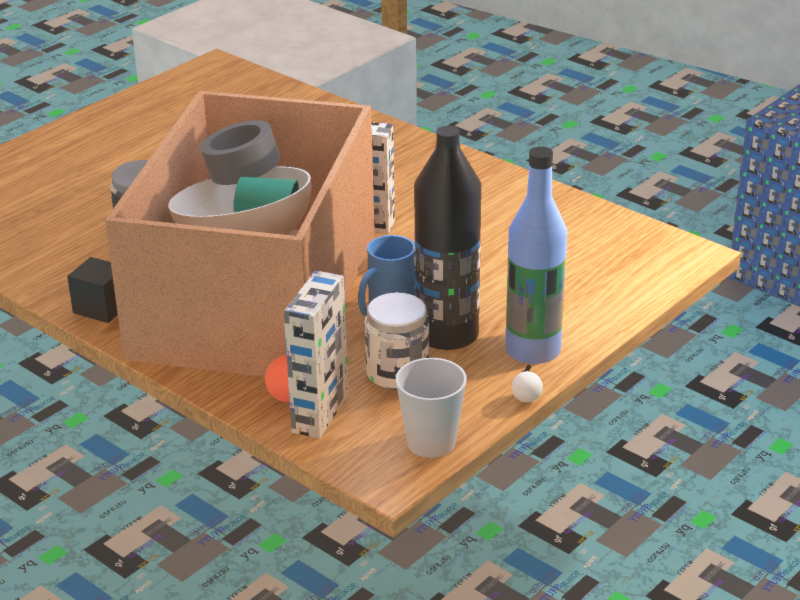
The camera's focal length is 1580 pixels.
Q1. From the camera's point of view, is the block at (93, 290) more than 5 m away? Reply YES or NO.
A1. NO

Q2. From this vantage point, how far off is the jar at (394, 336)? Answer in a sentence.
A2. The jar at (394, 336) lies at roughly 2.02 m from the camera.

Q3. Which one is closer up, the box at (316, 353) or point (15, 109)? Answer in a sentence.
A3. Of point (15, 109) and the box at (316, 353), the one nearer the lens is the box at (316, 353).

Q4. How far is point (131, 279) from me, looking through this camera? Answer in a sentence.
A4. In this image, the depth of point (131, 279) is roughly 2.06 m.

Q5. When you look at this photo, can you tell me which of the two, point (597, 41) or point (514, 269), is positioned farther away from the camera that took it? Answer in a sentence.
A5. In this photo, of point (597, 41) and point (514, 269), the more distant one is point (597, 41).

Q6. Depth to point (118, 388), please. Tell me briefly.
A6. Point (118, 388) has a depth from the camera of 3.47 m.

Q7. camera to point (468, 497) distance pls
Answer in a sentence.
A7. Seen from the camera, point (468, 497) lies at a depth of 3.15 m.

